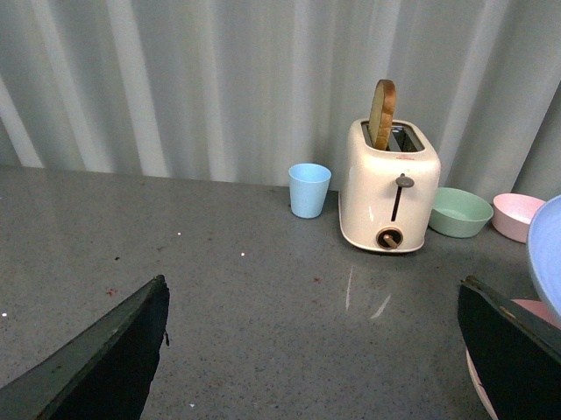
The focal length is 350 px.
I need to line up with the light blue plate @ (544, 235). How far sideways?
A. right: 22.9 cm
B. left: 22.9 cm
A
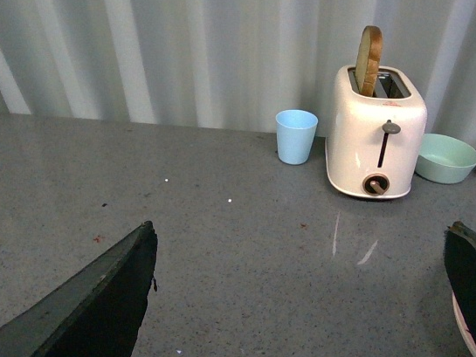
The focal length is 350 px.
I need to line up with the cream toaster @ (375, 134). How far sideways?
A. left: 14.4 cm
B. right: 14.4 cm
B
